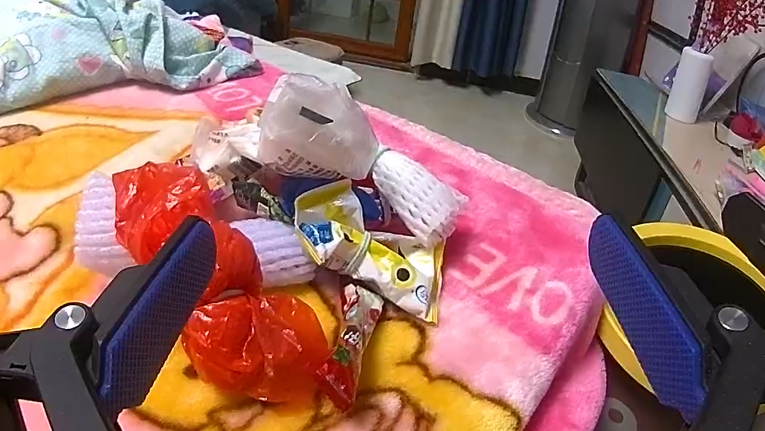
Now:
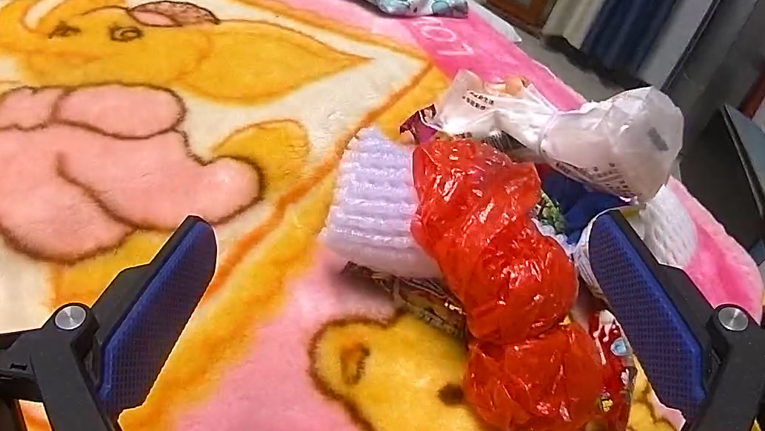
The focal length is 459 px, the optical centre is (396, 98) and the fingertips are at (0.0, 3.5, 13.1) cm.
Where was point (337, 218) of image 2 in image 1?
[77, 242]
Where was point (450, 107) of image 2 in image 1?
[201, 149]
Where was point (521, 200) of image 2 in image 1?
[182, 195]
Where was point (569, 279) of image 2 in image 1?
[239, 251]
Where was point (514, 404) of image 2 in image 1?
[211, 364]
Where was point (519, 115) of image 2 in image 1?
[243, 138]
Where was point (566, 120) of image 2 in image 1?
[260, 128]
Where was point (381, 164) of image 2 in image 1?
[100, 195]
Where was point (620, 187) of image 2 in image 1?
[311, 168]
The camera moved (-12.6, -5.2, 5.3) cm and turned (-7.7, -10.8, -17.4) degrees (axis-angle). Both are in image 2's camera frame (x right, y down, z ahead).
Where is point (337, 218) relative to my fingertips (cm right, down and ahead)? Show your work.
Match in image 1: (77, 242)
Lens distortion: too large to triangulate
Estimated depth ≈ 18.9 cm
Right of the camera ≈ -2.5 cm
Down from the camera ≈ 5.1 cm
Offset = (right, down, depth) - fingertips = (-2.5, 5.1, 18.9) - (0.0, 3.5, 13.1) = (-2.5, 1.6, 5.8) cm
Between the fingers? no
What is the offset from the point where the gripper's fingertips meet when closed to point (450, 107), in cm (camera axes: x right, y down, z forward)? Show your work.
Match in image 1: (201, 149)
Lens distortion: too large to triangulate
Estimated depth ≈ 31.1 cm
Right of the camera = (x - centre x) * depth / focal length = (450 - 396) * 31.1 / 459 = 3.7 cm
Down from the camera = (y - centre y) * depth / focal length = (107 - 98) * 31.1 / 459 = 0.6 cm
Offset = (right, down, depth) - fingertips = (3.7, 0.6, 31.1) - (0.0, 3.5, 13.1) = (3.7, -2.9, 18.0) cm
Between the fingers? no
